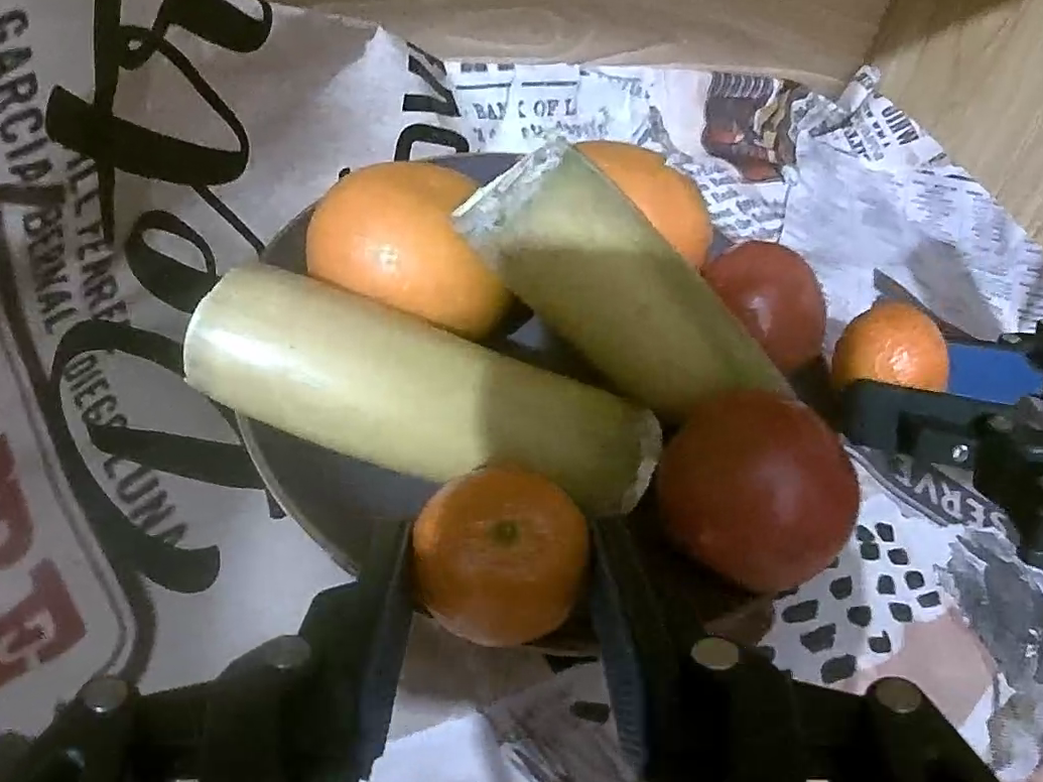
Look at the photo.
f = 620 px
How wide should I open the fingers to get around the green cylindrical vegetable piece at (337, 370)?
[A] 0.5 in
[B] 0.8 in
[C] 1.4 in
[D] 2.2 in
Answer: [C]
